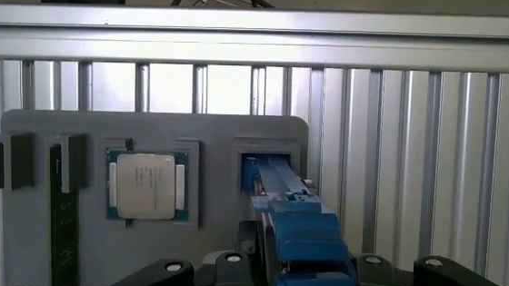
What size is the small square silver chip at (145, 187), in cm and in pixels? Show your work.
True size ≈ 4.2 cm
Edges: (145, 153), (145, 219)
Apparent size = 219 - 153 = 66 px
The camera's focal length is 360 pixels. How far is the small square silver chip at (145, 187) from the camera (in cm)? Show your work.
Distance = focal length × true size / apparent size = 360 × 4.2 / 66 = 22.9 cm
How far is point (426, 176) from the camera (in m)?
0.25
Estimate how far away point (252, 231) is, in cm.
14.4
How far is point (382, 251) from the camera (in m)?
0.25
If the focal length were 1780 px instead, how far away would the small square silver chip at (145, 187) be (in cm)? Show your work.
Distance = focal length × true size / apparent size = 1780 × 4.2 / 66 = 113.3 cm
